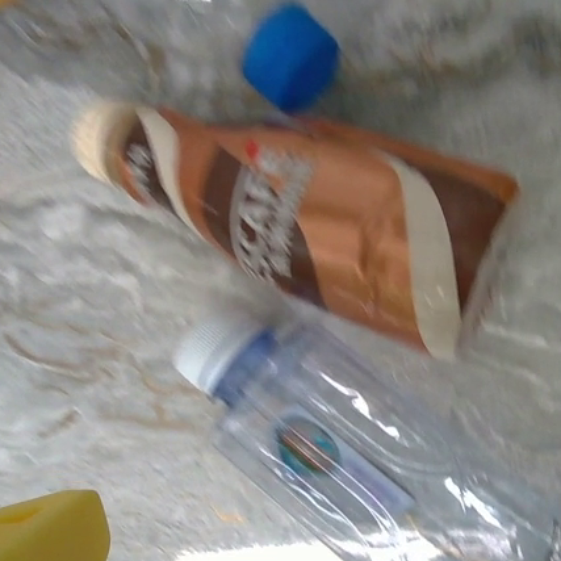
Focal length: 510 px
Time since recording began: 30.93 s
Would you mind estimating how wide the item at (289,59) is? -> 1.2 inches
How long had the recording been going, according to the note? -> The recording had been going for 30.93 seconds.
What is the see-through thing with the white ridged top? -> a clear plastic bottle
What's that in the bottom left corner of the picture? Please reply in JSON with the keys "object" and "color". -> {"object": "smooth blocky piece, possibly a gripper finger", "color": "yellow"}
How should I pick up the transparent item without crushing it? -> Grip it gently, near the neck
